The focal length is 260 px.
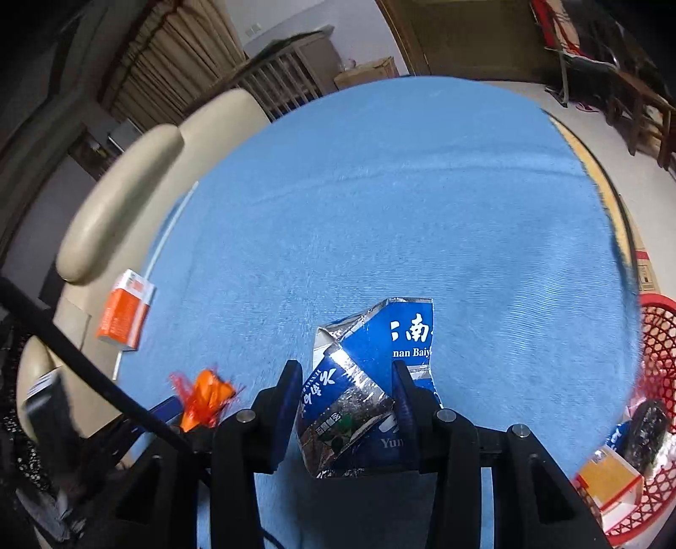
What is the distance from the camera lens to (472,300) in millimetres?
157

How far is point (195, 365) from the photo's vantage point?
0.817ft

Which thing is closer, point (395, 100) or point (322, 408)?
point (322, 408)

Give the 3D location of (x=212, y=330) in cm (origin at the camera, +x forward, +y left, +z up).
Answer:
(26.1, 14.3, -3.7)

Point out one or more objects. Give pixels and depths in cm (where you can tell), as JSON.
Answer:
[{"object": "blue table", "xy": [402, 211], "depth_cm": 22.1}, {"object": "red basket", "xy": [659, 338]}, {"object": "crumpled blue foil box", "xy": [372, 380], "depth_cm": 11.1}]

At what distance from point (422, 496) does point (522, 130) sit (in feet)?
1.217

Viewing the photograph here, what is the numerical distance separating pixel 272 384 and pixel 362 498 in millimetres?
112

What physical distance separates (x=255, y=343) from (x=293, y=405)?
14.0 cm

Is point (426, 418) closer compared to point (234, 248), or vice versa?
point (426, 418)

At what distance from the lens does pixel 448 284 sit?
0.559ft

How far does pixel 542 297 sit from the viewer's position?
13.3 cm

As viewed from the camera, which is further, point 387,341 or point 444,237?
point 444,237

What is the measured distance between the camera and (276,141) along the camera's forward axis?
1.532ft

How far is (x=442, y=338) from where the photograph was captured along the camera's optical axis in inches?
6.13

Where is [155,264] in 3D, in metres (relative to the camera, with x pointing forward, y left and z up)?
(0.466, 0.415, 0.073)

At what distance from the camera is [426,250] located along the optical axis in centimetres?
19.1

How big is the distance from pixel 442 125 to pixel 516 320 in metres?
0.269

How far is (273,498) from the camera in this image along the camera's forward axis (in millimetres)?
145
